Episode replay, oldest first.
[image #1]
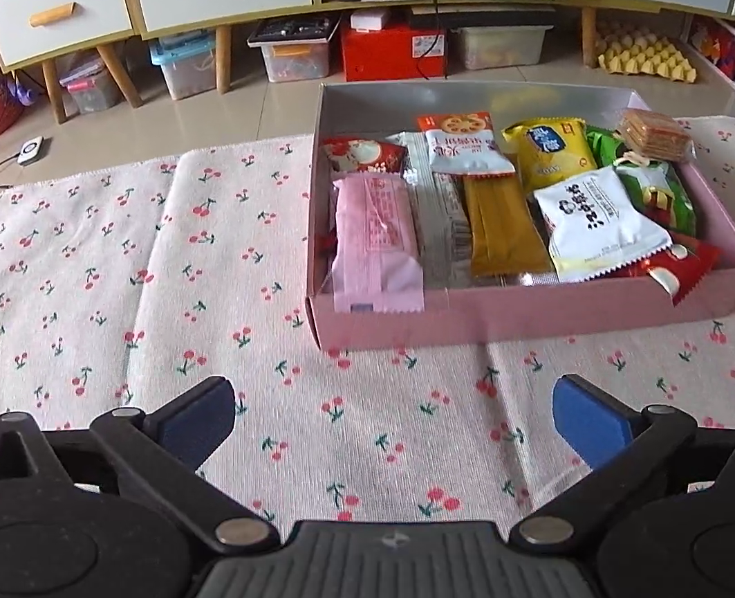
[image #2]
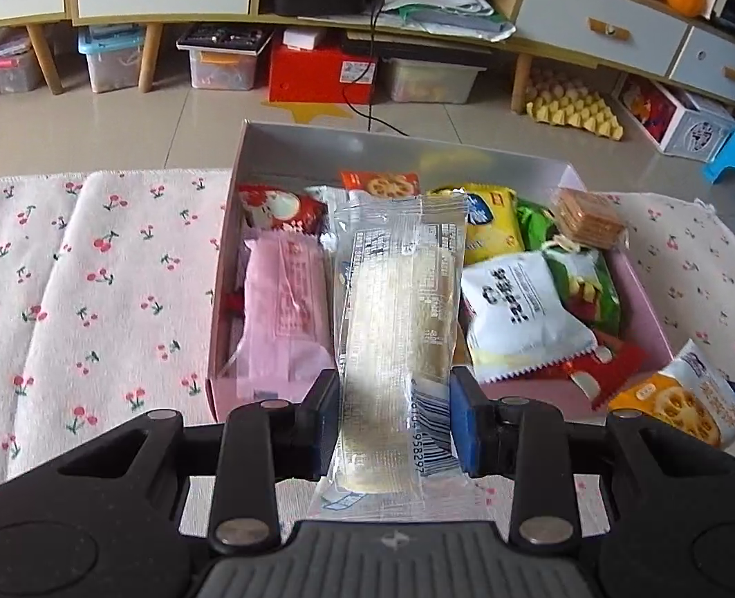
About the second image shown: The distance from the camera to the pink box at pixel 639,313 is two hundred ninety millimetres.
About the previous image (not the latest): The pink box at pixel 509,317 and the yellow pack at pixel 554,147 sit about one hundred forty-eight millimetres from each other.
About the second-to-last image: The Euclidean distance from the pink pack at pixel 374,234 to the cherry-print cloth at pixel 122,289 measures one hundred seventy-one millimetres.
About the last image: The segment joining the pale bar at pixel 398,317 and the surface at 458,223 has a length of forty-one millimetres.
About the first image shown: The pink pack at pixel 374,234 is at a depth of two hundred thirty-five millimetres.
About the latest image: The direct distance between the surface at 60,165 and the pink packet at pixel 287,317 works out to eight hundred forty-two millimetres.
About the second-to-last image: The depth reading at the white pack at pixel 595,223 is two hundred forty-seven millimetres.
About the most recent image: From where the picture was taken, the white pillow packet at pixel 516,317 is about two hundred fifty-one millimetres away.
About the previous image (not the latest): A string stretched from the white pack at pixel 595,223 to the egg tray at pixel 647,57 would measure one thousand one hundred forty-six millimetres.
